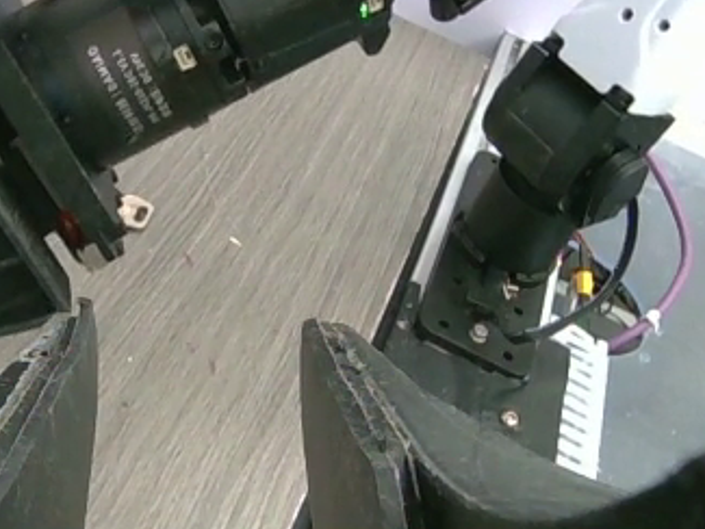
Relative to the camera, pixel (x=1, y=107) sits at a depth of 21.9 cm.
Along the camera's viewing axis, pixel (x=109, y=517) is 36.1 cm out.
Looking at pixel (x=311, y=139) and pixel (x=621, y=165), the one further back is pixel (x=311, y=139).
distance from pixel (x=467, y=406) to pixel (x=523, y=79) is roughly 18.0 cm
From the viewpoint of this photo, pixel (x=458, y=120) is 68.0 cm away.
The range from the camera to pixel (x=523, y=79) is 47.5 cm.
